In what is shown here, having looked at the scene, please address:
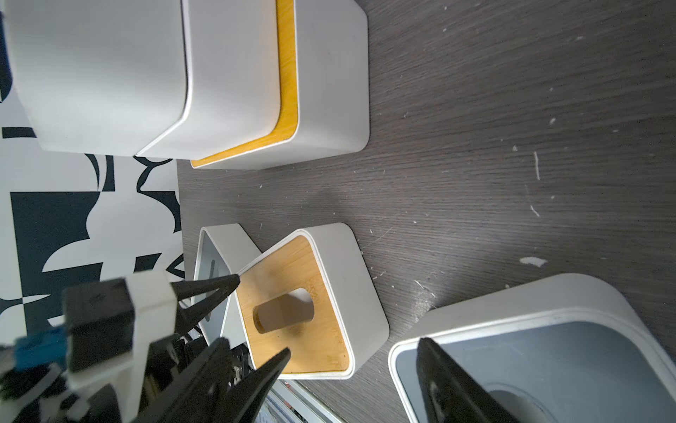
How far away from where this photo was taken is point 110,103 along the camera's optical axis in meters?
0.113

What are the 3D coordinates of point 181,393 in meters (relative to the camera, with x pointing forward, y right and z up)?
(0.066, -0.040, -0.047)

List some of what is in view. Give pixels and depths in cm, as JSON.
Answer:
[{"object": "loose bamboo-lidded box", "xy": [293, 330], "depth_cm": 23.4}]

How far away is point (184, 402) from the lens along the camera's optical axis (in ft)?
0.217

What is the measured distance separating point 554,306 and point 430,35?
0.621 feet

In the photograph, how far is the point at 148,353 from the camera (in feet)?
0.508

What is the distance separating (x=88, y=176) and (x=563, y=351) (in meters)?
0.803

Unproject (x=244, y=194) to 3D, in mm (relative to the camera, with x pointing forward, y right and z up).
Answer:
(417, -142, 31)

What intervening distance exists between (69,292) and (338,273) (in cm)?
17.3

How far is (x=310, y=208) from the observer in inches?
11.88

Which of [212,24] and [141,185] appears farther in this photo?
[141,185]

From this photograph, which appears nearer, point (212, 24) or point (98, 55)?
point (98, 55)

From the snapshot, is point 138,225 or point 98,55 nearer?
point 98,55

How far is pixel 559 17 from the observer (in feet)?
0.451

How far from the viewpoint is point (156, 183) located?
2.112 ft

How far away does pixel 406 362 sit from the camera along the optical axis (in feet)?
0.512

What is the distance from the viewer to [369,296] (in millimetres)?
228

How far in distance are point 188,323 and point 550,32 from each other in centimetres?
35.4
